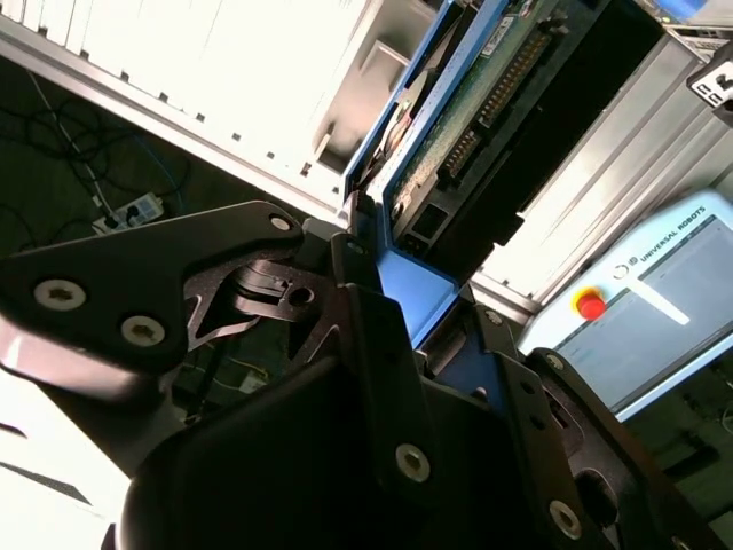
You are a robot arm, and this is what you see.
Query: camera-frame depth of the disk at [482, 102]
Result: 118 mm
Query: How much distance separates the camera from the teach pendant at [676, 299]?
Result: 538 mm
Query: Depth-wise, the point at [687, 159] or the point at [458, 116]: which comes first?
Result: the point at [458, 116]
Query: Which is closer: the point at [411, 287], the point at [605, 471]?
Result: the point at [605, 471]
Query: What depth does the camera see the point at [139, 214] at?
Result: 1423 mm
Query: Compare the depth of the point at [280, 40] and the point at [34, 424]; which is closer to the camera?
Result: the point at [34, 424]
